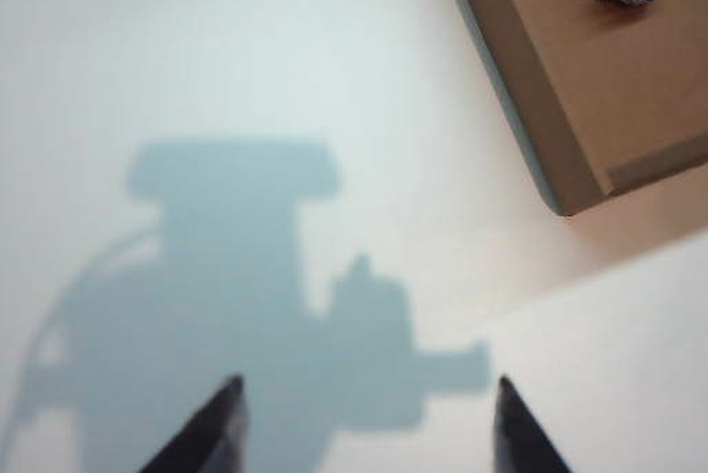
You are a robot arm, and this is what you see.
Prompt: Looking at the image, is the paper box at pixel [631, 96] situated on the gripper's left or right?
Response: right

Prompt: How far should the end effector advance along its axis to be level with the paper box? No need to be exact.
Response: about 8 inches

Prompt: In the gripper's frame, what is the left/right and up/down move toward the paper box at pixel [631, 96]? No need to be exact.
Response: right 4 inches / down 2 inches

